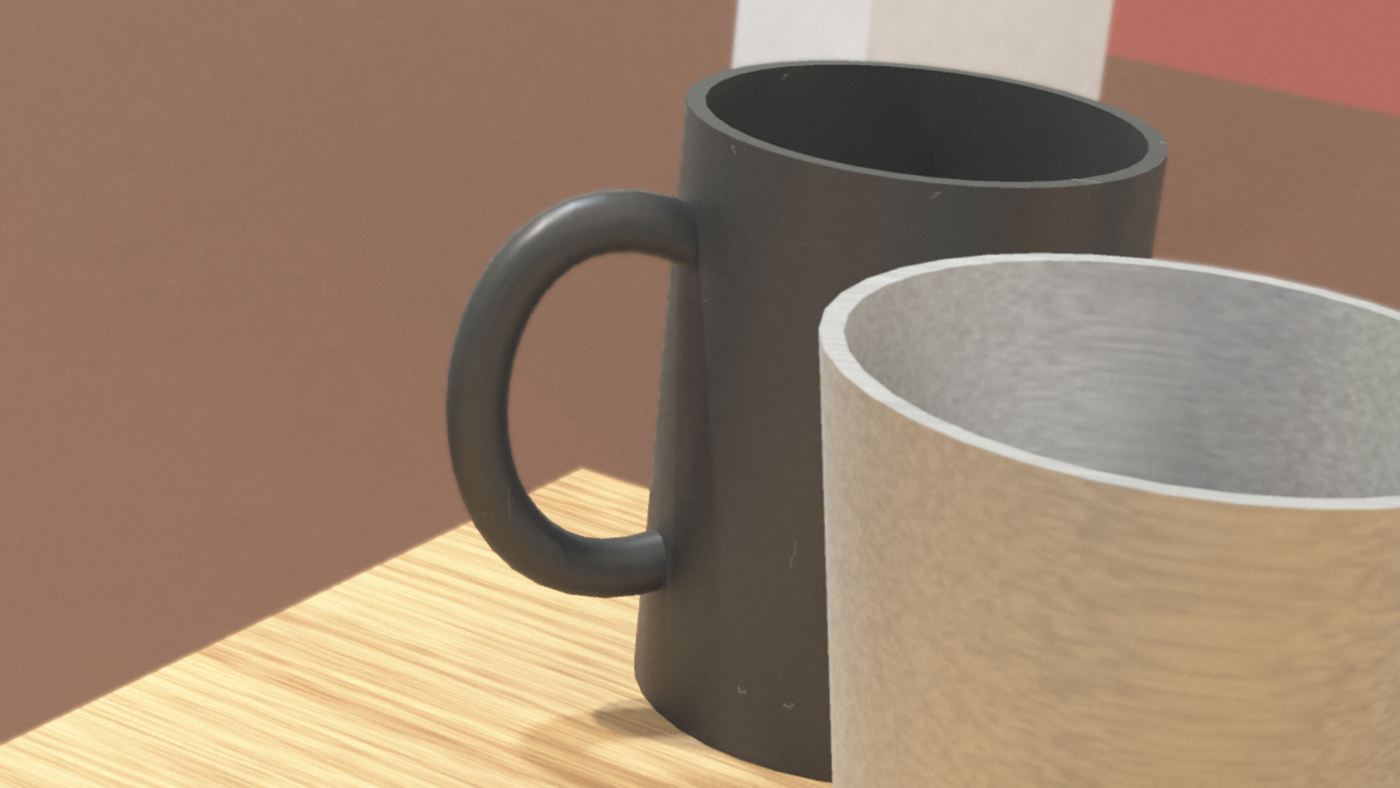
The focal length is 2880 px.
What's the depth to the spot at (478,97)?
The camera is 438.2 cm from the spot at (478,97).

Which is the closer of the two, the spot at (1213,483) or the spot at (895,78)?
That would be the spot at (1213,483).

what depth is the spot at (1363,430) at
It's 38.1 cm away.

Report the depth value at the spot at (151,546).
268.2 cm or so.

